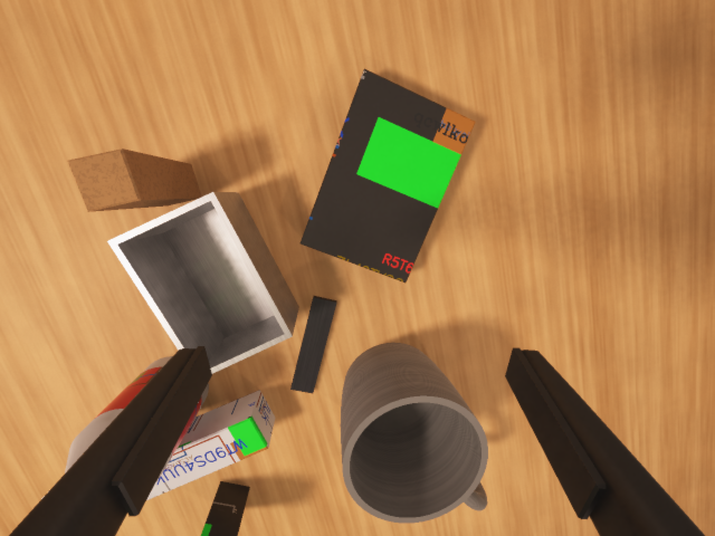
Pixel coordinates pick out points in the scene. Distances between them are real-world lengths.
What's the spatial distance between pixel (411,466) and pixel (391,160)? 20 centimeters
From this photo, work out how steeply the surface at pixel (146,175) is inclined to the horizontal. 90°
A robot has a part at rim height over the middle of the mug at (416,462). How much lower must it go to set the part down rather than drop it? 7 centimeters
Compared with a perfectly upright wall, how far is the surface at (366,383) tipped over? 2°
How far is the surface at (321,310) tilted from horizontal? 0°
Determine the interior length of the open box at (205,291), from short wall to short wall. 8 centimeters
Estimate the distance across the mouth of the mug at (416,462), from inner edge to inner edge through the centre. 8 centimeters
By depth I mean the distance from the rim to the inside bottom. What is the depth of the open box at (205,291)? 5 centimeters
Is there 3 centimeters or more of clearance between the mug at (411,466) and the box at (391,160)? Yes
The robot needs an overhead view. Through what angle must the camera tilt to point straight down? 14°
